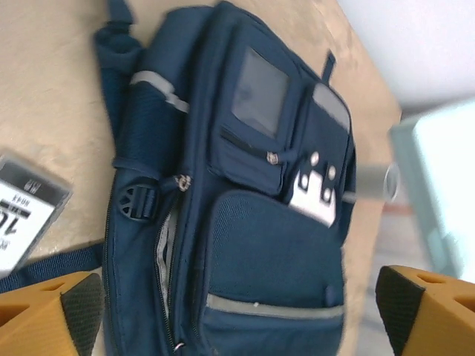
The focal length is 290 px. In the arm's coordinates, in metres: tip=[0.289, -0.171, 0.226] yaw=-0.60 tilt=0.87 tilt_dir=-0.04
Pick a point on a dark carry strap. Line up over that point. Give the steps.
Dark carry strap: pixel (117, 50)
Where the gripper would land: (62, 210)
Error right in the picture ≈ 0.037 m
Error up in the picture ≈ 0.135 m
Picture right, in the arm's axes = (cos(yaw), sin(yaw)) = (cos(-0.60), sin(-0.60)) = (0.825, -0.565)
Picture up, in the arm's axes = (-sin(yaw), cos(yaw)) = (0.565, 0.825)
Move = error right * picture right + error up * picture up = 0.037 * (0.825, -0.565) + 0.135 * (0.565, 0.825) = (0.107, 0.090) m
Goal = tip + move = (0.289, -0.171) + (0.107, 0.090) = (0.396, -0.081) m
Distance to move = sqrt(0.107^2 + 0.090^2) = 0.140 m
Lined up before the move (within 0.02 m)? 0.140 >= 0.02, so no
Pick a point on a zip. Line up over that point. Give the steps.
Zip: pixel (271, 157)
Where the gripper would land: (62, 210)
Error right in the picture ≈ 0.195 m
Error up in the picture ≈ 0.048 m
Picture right, in the arm's axes = (cos(yaw), sin(yaw)) = (cos(-0.60), sin(-0.60)) = (0.825, -0.565)
Picture up, in the arm's axes = (-sin(yaw), cos(yaw)) = (0.565, 0.825)
Move = error right * picture right + error up * picture up = 0.195 * (0.825, -0.565) + 0.048 * (0.565, 0.825) = (0.188, -0.071) m
Goal = tip + move = (0.289, -0.171) + (0.188, -0.071) = (0.477, -0.242) m
Distance to move = sqrt(0.188^2 + (-0.071)^2) = 0.201 m
Lined up before the move (within 0.02 m)? 0.201 >= 0.02, so no
